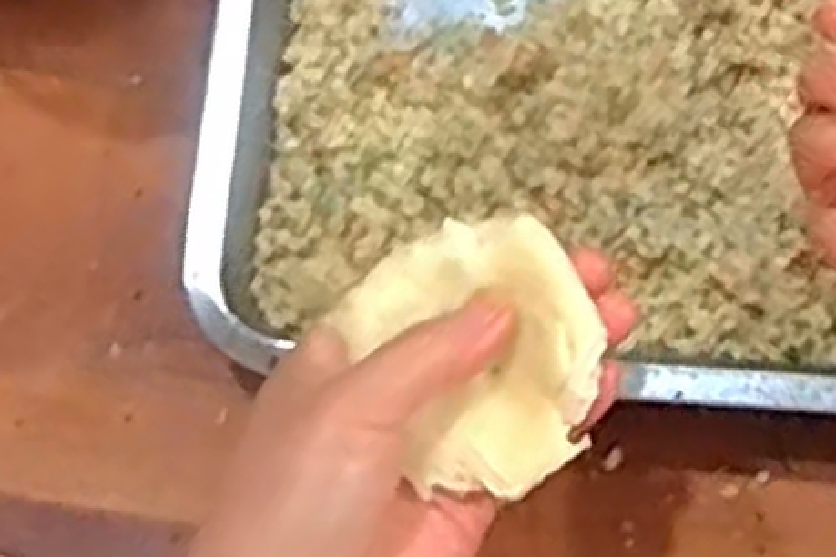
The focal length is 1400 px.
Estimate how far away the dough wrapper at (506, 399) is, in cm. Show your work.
Opposite edges: (408, 242), (535, 488)
Physical span ~ 7.8 cm
Span in the image = sqrt((535 - 408)**2 + (488 - 242)**2) = 277 px
Depth = focal length * physical span / span in the image = 1400 * 7.8 / 277 = 39.4 cm
